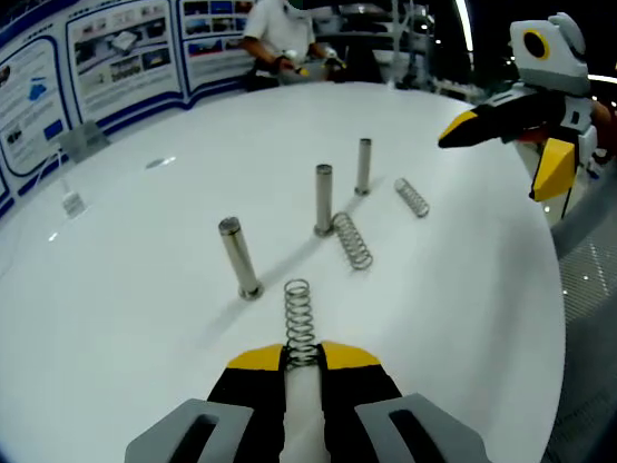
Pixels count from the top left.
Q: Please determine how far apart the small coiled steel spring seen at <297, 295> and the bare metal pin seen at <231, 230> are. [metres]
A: About 0.062 m apart.
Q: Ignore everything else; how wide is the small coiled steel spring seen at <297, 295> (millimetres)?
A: About 16 mm.
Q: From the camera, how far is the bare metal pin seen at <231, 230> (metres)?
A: It's about 0.116 m away.
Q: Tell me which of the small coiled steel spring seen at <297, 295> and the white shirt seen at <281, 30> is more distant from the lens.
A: The white shirt is more distant.
